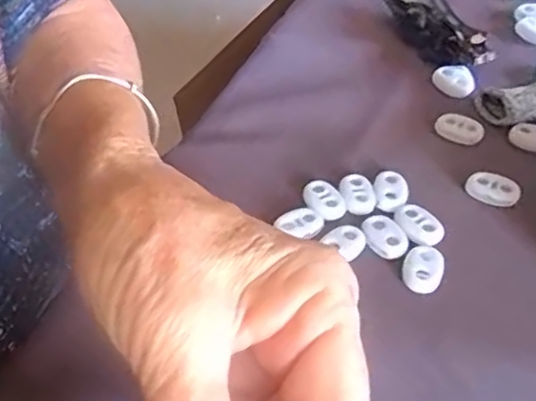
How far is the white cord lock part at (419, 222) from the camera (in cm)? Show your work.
Edges: (403, 205), (436, 245)
Physical span ≈ 2.2 cm
Span in pixels = √((436 - 403)² + (245 - 205)²) = 52 px
Focal length ≈ 560 px
Distance = focal length · physical span / span in pixels = 560 · 2.2 / 52 = 23.7 cm
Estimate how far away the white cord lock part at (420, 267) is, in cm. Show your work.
Edges: (422, 246), (422, 295)
Physical span ≈ 2.0 cm
Span in pixels = 295 - 246 = 49 px
Distance = focal length · physical span / span in pixels = 560 · 2.0 / 49 = 22.9 cm
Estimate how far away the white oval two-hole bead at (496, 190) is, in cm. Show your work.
Edges: (465, 181), (520, 198)
Physical span ≈ 2.6 cm
Span in pixels = √((520 - 465)² + (198 - 181)²) = 58 px
Distance = focal length · physical span / span in pixels = 560 · 2.6 / 58 = 25.1 cm
